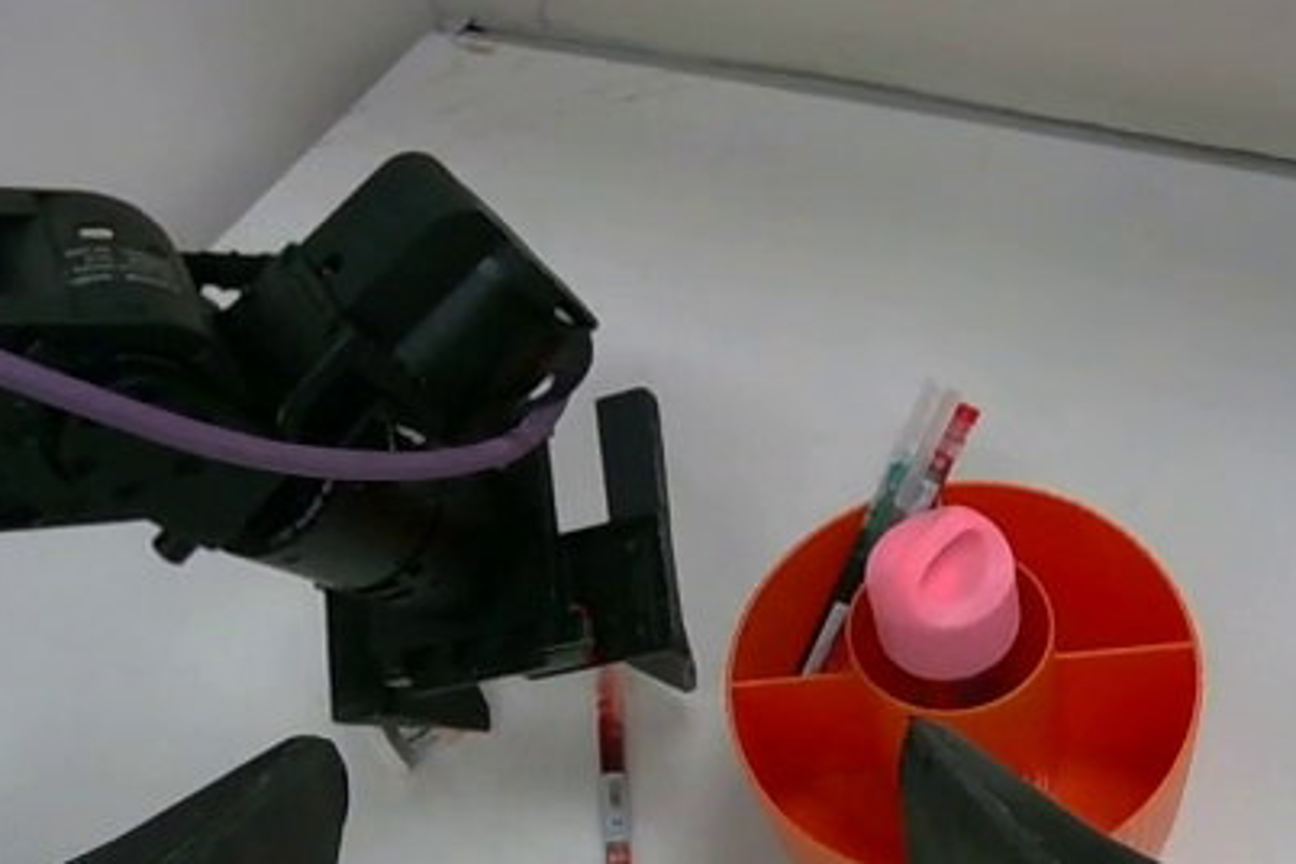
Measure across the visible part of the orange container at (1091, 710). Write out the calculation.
Physical size ≈ 14.8 cm
Opposite edges: (748, 771), (1189, 615)
Size in the image = √((1189 - 748)² + (771 - 615)²) = 468 px
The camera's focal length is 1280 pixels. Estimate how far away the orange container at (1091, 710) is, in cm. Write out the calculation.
Distance = focal length × physical size / size in the image = 1280 × 14.8 / 468 = 40.5 cm
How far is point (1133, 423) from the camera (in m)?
0.554
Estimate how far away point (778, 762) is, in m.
0.441
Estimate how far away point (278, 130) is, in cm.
86.5
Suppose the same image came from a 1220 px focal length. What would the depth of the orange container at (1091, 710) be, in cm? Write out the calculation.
Distance = focal length × physical size / size in the image = 1220 × 14.8 / 468 = 38.6 cm
